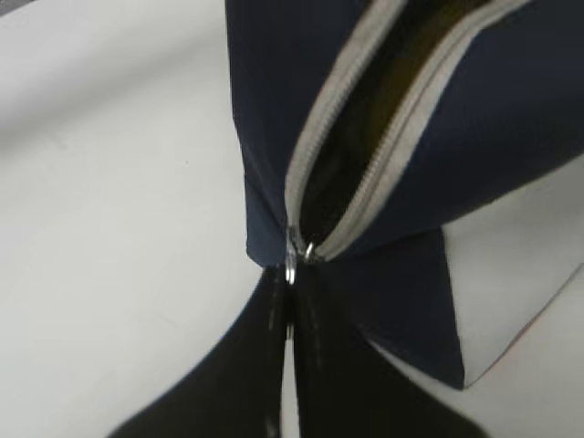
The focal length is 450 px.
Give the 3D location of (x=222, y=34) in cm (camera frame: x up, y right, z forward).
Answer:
(18.2, -7.8, 48.7)

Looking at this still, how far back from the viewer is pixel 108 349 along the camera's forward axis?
26.7cm

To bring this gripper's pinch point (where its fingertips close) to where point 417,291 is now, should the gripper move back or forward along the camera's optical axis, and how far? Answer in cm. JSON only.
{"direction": "forward", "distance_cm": 6.9}

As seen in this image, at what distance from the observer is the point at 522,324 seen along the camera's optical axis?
235mm

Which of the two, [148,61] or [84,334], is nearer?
[84,334]

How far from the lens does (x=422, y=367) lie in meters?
0.216

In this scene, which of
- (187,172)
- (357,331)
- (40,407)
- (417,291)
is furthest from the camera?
(187,172)

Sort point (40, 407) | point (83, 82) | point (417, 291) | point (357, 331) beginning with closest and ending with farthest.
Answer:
point (357, 331) < point (417, 291) < point (40, 407) < point (83, 82)

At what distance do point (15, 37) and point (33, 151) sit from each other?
0.235 m

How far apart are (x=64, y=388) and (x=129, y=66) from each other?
1.069ft

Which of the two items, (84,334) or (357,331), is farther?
(84,334)

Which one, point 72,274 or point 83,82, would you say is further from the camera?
point 83,82

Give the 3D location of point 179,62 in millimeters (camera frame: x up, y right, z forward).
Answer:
(142, -117, 457)

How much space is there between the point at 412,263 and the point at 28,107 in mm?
414

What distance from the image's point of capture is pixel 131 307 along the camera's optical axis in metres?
0.281

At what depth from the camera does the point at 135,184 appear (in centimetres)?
34.9

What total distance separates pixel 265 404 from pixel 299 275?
48 millimetres

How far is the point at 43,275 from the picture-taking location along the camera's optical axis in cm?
30.8

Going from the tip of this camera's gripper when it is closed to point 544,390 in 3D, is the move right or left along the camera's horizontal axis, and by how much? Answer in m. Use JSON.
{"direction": "right", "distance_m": 0.123}

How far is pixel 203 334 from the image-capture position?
10.34 inches

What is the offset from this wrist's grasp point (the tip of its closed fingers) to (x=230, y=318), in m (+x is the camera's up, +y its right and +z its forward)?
(-0.043, -0.037, 0.145)

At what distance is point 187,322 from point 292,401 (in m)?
0.079

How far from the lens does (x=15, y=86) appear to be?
46.5 centimetres

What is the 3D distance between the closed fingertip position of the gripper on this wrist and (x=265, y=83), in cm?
6.5

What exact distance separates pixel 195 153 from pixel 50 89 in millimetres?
202

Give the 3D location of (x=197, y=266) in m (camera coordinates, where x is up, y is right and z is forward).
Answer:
(-0.042, -0.063, 0.292)

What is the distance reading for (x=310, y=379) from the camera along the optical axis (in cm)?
7.1
